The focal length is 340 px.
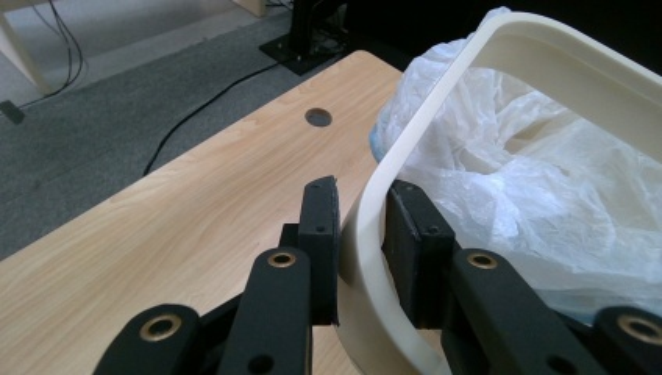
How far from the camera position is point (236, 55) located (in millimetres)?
1733

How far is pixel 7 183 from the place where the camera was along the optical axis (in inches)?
44.38

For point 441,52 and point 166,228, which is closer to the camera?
point 441,52

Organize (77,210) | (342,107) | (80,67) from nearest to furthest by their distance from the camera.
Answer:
(342,107), (77,210), (80,67)

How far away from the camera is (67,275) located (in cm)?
38.7

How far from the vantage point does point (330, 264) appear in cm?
7.8

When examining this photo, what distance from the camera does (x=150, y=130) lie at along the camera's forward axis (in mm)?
1361

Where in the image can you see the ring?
(547,60)

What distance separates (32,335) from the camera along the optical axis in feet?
1.143

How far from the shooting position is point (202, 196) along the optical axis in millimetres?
476

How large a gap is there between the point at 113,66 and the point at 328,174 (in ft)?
4.929

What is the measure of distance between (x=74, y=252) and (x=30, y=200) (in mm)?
977

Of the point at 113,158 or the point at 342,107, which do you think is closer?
the point at 342,107

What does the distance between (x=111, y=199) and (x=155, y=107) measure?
3.751 ft

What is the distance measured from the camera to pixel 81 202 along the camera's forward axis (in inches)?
44.63

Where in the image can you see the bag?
(547,171)

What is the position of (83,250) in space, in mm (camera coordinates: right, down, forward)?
(-299, 76, 406)

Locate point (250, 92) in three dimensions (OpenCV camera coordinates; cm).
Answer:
(-37.5, -44.3, 158.3)

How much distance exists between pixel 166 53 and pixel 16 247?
106.1cm
